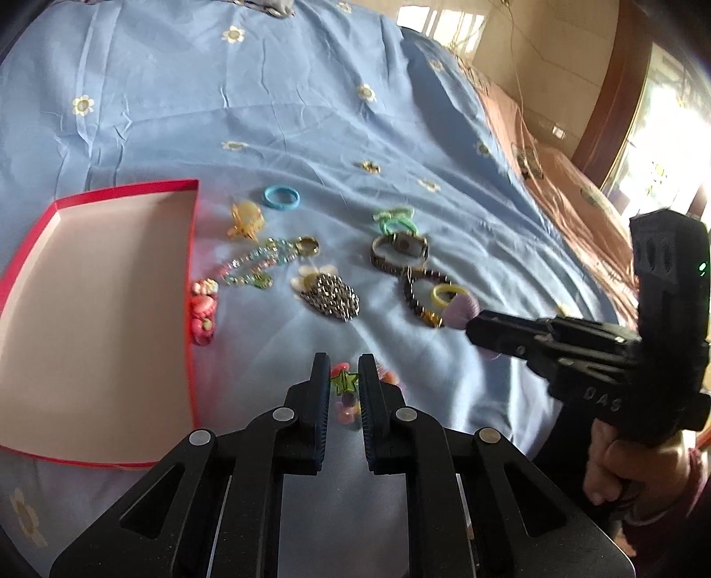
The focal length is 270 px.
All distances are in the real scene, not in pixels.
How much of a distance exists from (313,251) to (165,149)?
330 mm

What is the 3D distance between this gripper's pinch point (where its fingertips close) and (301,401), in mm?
44

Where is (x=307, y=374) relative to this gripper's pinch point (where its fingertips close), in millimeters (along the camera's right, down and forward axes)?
(-22, 16, 33)

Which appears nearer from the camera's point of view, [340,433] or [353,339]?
[340,433]

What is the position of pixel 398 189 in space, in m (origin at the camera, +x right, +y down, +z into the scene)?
(0.084, -0.154, 0.386)

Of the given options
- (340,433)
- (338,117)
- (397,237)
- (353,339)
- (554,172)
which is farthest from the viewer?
(554,172)

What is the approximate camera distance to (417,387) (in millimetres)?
169

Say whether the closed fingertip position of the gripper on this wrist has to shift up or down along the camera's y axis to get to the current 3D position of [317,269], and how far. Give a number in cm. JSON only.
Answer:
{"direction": "up", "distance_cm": 5.5}

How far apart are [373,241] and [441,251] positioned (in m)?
0.084

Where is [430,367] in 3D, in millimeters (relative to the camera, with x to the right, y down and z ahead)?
(61, 52, 181)

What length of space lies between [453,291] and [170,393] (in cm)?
24.6

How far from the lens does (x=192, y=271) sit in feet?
0.677

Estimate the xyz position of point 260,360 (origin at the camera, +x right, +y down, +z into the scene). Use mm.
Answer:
(-52, 43, 165)

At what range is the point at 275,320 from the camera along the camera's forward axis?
19.1 centimetres

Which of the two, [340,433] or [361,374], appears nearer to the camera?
[361,374]

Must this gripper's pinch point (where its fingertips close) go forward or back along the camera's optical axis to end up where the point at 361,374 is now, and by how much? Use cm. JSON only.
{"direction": "back", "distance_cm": 2.3}

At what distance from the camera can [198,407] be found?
13.5 cm

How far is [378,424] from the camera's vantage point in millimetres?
78

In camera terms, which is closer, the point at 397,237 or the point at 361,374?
the point at 361,374

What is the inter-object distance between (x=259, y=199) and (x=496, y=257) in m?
0.311

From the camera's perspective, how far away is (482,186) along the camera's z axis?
552 mm

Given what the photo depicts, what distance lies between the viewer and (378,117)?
20.33 inches

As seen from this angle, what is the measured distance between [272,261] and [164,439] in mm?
168

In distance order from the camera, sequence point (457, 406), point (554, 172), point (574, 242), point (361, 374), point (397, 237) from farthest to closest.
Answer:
1. point (554, 172)
2. point (574, 242)
3. point (397, 237)
4. point (457, 406)
5. point (361, 374)

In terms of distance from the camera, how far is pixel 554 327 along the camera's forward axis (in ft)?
0.488

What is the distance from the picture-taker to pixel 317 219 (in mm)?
290

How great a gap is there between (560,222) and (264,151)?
91.5cm
